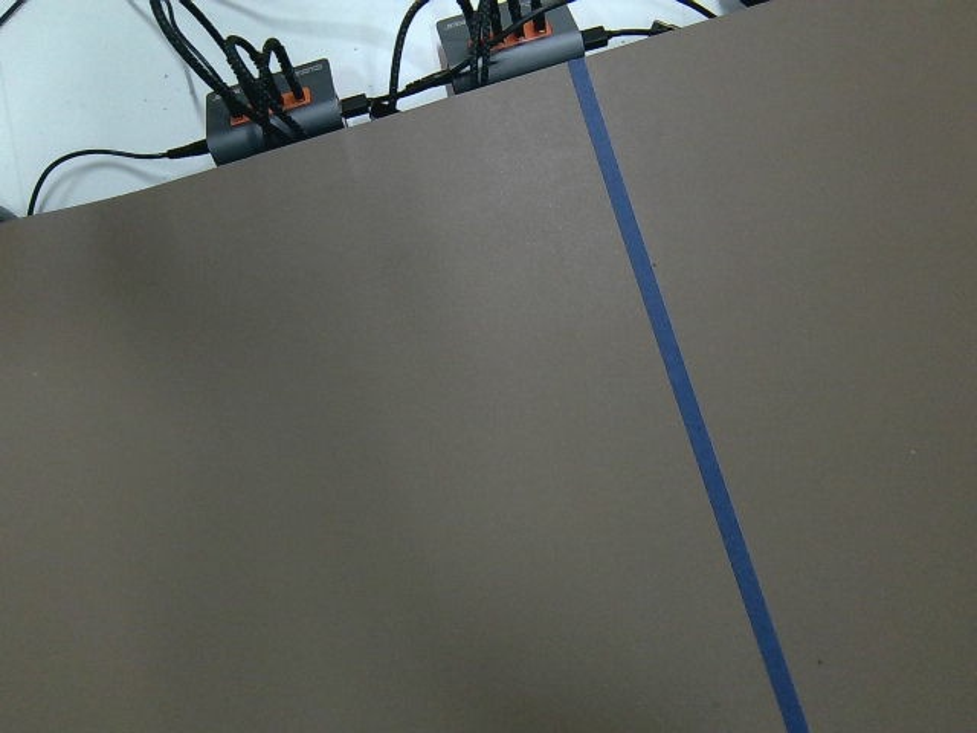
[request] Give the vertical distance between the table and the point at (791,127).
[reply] 0.0 centimetres
